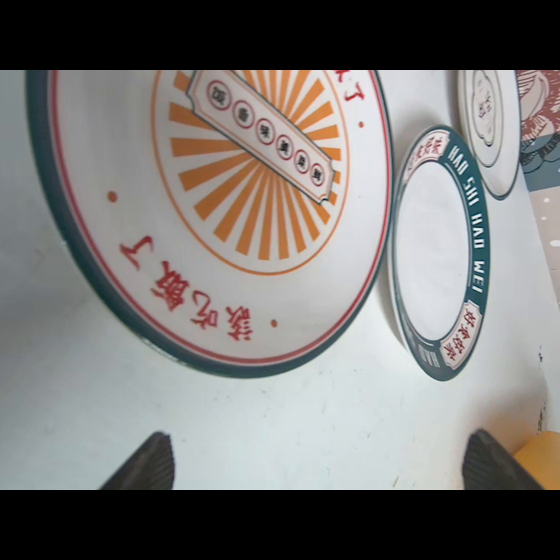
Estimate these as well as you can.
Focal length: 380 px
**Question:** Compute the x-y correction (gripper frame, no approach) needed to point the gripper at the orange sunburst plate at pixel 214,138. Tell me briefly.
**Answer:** The offset is 41 millimetres left and 52 millimetres up.

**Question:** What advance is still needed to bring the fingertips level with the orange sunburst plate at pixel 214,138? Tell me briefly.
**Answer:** 88 millimetres more.

